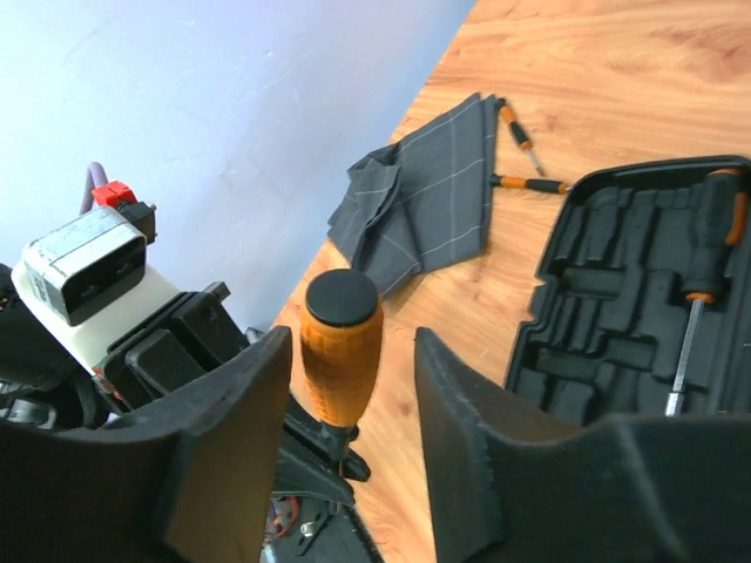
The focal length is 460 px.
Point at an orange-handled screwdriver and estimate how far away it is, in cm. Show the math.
Pixel: (343, 313)
Edges: (304, 368), (377, 368)
Span in pixels = 377 - 304 = 73 px
Real span: about 2.2 cm
Depth = focal length * real span / span in pixels = 460 * 2.2 / 73 = 13.9 cm
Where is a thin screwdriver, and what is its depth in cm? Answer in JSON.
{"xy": [718, 223], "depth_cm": 31.0}
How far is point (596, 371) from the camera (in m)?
0.349
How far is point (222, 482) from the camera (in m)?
0.080
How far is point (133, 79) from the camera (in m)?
0.591
